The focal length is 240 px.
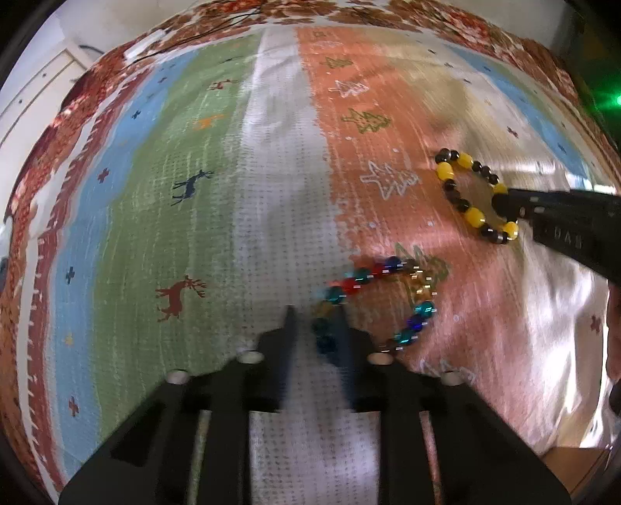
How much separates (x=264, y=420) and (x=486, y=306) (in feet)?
0.459

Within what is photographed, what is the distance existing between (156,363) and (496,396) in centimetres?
20.0

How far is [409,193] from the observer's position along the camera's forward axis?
14.6 centimetres

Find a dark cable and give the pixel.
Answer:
(217, 27)

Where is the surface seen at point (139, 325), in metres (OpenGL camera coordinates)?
(-0.107, -0.042, -0.112)

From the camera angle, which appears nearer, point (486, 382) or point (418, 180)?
point (486, 382)

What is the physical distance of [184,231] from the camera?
0.135m

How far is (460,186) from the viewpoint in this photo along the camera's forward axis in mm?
149

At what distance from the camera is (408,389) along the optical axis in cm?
6.3

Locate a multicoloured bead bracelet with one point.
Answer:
(387, 295)

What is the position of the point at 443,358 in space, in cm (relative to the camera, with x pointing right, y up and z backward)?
(6.9, -5.5, -10.7)

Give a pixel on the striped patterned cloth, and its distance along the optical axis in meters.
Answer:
[233,194], 0.145 meters

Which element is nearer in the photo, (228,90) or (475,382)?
(475,382)

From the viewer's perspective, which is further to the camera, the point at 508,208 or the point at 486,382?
the point at 508,208

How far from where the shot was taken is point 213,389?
63 mm

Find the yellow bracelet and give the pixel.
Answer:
(465,194)

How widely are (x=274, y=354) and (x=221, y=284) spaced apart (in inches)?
2.27

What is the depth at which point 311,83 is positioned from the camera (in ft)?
0.661

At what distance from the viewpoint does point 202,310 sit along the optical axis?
0.116 meters

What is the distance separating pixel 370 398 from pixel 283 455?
6.6 centimetres

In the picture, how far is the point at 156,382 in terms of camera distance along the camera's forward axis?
0.326ft
